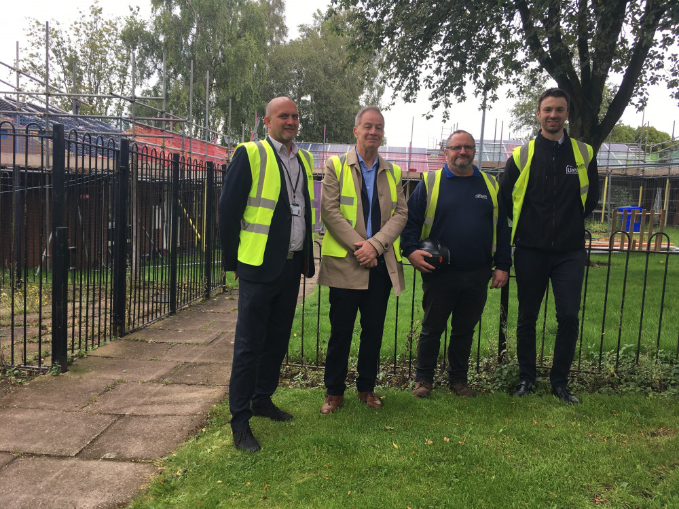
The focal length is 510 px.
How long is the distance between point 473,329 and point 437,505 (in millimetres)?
1658

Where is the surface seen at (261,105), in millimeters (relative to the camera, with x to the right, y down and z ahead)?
(-5119, -9728, 33469)

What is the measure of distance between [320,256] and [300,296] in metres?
5.63

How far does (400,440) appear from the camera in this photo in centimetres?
322

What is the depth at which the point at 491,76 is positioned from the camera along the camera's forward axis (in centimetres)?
1130

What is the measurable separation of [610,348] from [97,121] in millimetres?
15066

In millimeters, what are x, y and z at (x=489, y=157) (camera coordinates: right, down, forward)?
(8625, -5588, 29406)

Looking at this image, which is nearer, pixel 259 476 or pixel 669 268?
pixel 259 476

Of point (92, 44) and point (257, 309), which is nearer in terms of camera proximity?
point (257, 309)

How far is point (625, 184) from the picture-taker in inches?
1090

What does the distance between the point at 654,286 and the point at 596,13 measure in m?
4.54

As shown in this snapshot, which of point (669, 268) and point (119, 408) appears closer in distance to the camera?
point (119, 408)

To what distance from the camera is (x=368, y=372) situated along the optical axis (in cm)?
382

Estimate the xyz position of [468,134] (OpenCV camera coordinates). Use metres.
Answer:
(0.96, -0.90, 3.83)

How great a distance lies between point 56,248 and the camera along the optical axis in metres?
4.43

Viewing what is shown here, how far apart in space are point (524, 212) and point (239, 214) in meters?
2.14

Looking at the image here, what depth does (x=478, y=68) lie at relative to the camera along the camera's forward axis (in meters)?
11.0

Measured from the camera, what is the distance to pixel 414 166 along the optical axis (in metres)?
29.3

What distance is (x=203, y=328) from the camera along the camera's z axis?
6.52 metres

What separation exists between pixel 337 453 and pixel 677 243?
62.9ft

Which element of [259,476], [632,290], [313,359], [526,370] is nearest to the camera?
[259,476]

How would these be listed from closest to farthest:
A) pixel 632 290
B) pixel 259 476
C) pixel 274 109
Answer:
pixel 259 476
pixel 274 109
pixel 632 290

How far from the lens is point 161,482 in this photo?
9.07ft
